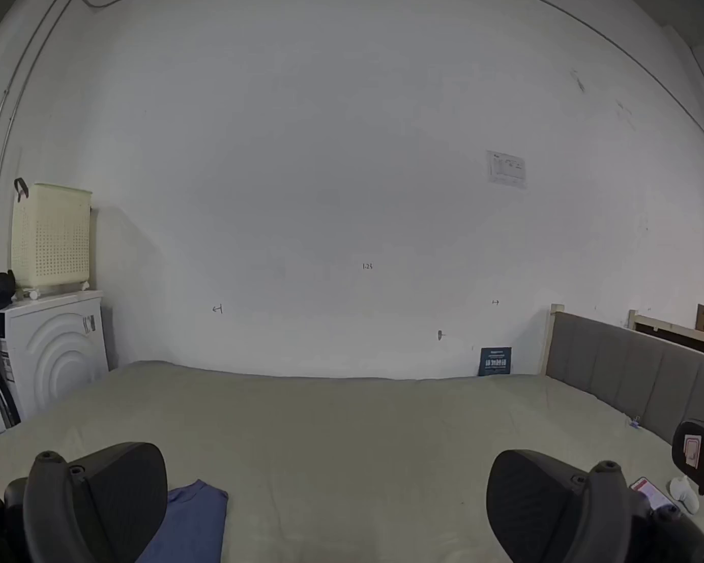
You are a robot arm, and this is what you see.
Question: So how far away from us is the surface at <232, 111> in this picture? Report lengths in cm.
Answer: 111.7 centimeters.

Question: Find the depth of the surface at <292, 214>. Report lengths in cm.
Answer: 116.1 centimeters.

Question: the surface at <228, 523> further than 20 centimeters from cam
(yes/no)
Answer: Yes.

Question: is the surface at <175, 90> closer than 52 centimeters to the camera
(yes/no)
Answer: No.

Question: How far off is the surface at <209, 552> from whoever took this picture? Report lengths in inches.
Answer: 10.7 inches.

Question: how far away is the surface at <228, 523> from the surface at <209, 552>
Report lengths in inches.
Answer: 2.9 inches.

